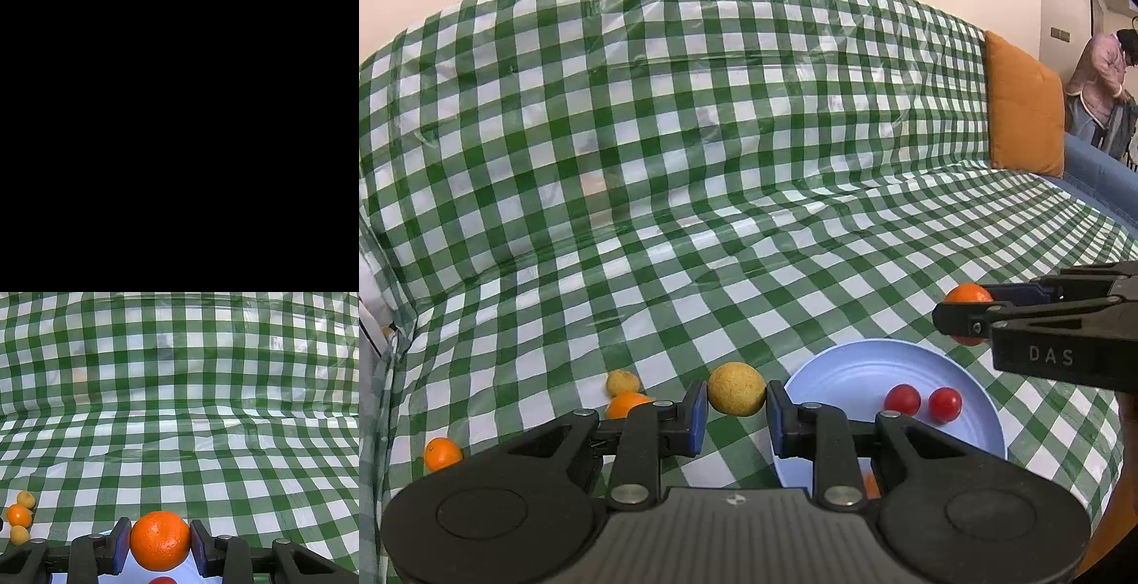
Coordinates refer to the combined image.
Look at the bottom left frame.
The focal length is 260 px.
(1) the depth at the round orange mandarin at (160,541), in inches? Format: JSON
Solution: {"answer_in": 4.8}
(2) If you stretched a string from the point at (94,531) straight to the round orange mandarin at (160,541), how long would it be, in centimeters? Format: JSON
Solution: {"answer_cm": 22.3}
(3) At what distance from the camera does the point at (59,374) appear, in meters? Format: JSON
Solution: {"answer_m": 0.527}
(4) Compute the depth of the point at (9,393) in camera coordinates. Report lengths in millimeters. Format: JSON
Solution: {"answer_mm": 518}
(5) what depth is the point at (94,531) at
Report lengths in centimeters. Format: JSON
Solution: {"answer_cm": 31.0}
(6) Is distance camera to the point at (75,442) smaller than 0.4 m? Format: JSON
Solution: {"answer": false}
